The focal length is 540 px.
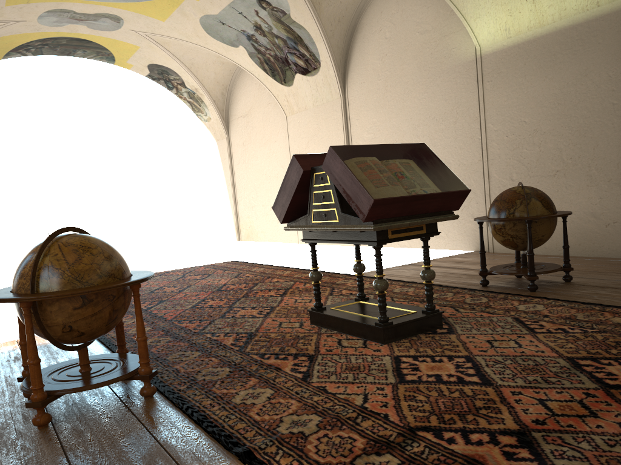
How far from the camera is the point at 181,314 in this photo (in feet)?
24.9

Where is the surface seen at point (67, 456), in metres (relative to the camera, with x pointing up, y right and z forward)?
(-1.37, -1.56, 3.44)

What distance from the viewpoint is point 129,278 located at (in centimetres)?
436

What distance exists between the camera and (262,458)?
311 centimetres

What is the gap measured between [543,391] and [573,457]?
934 mm

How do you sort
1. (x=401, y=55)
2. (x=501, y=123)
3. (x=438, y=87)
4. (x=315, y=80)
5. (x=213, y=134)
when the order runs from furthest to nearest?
1. (x=213, y=134)
2. (x=315, y=80)
3. (x=401, y=55)
4. (x=438, y=87)
5. (x=501, y=123)

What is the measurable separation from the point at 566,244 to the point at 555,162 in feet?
9.82

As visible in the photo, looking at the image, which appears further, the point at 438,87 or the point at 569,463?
the point at 438,87

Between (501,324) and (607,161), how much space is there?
5135 mm

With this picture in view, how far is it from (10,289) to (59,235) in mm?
612

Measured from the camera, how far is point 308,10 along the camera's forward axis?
44.0ft

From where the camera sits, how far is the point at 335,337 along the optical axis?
18.4 ft

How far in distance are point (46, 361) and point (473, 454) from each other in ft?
15.4

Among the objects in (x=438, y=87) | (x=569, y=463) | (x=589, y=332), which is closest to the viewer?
(x=569, y=463)

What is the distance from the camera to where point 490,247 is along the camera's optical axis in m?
11.3

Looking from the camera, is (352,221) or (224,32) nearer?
(352,221)

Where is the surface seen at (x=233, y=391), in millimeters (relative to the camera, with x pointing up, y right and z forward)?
(-1179, -614, 4271)

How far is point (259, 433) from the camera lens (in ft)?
11.3

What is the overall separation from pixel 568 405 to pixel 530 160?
25.3 feet

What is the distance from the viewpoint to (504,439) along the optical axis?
10.1ft

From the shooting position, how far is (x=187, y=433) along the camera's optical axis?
3.60m

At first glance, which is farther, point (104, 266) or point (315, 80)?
point (315, 80)

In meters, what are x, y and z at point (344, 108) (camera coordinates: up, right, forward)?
(3.75, 0.95, 14.95)
